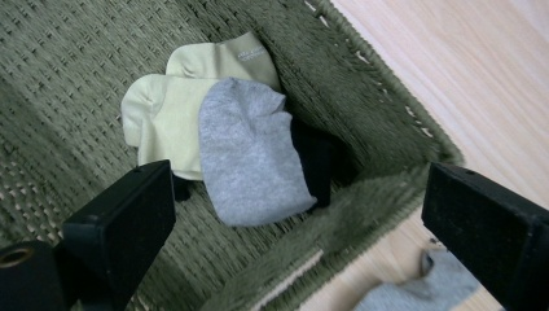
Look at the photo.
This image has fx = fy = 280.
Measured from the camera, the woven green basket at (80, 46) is 26.2 cm away.
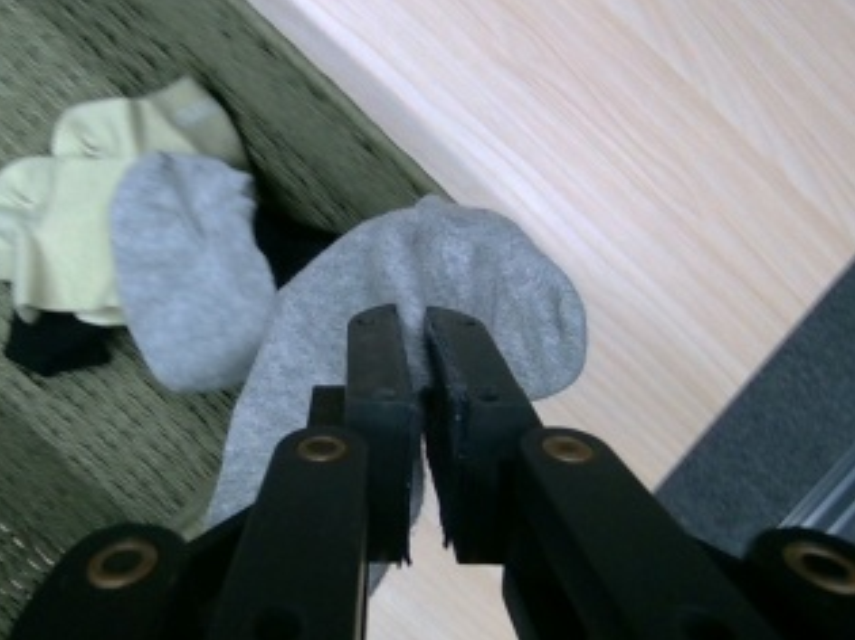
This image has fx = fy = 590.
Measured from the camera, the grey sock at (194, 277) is 27.1 cm away.
